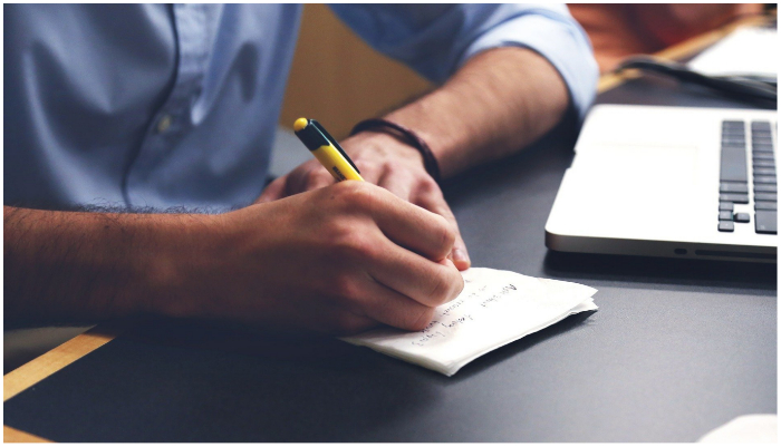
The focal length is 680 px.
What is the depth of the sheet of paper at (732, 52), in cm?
108.6
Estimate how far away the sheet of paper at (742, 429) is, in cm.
31.2
